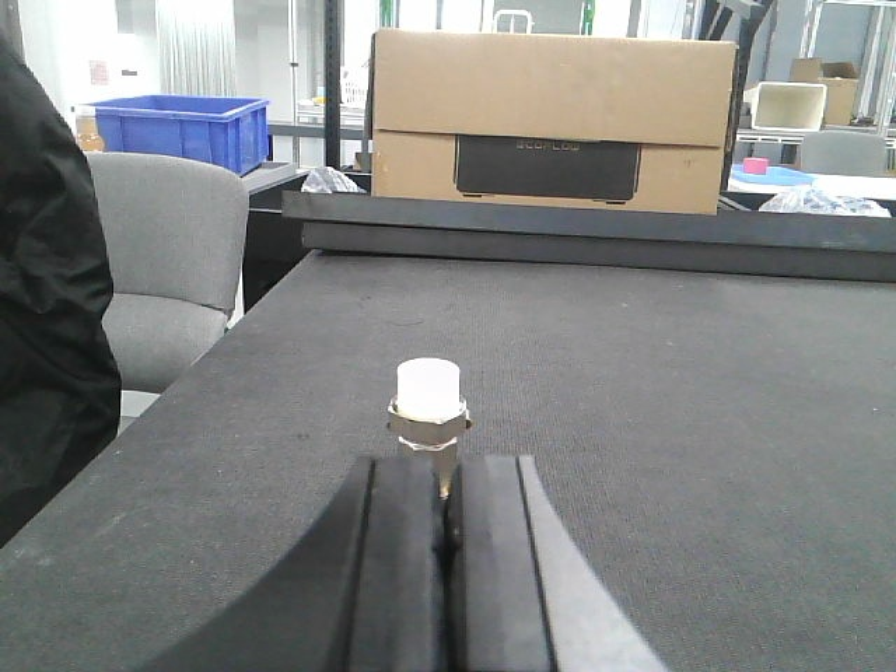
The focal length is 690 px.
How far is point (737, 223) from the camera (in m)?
0.876
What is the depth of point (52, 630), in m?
0.308
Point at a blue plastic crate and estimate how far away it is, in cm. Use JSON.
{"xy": [189, 129], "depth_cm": 130.4}
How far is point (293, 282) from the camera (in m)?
0.834
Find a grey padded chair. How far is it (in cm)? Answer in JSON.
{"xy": [161, 268], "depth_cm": 107.7}
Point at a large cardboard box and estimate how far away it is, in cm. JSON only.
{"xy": [553, 118], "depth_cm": 85.6}
